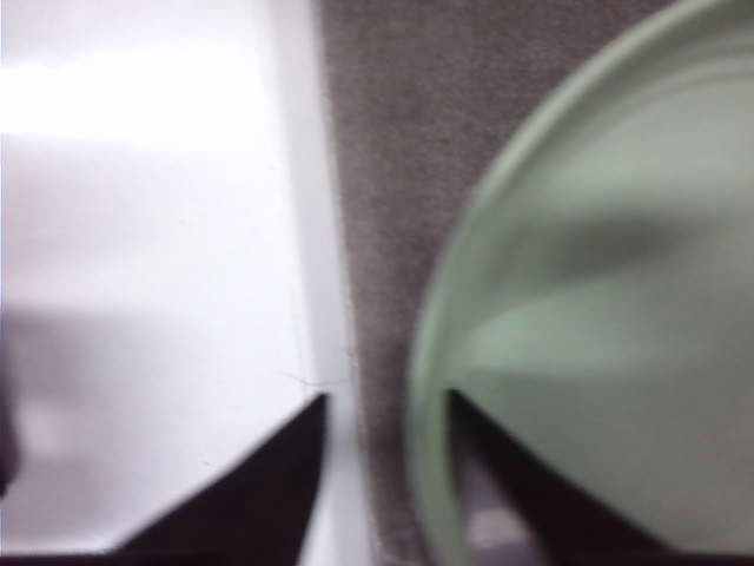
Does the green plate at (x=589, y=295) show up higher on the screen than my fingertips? yes
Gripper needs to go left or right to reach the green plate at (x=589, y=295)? right
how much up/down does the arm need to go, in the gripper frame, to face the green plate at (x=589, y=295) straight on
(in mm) up: 4
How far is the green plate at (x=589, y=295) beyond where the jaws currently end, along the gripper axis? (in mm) 59
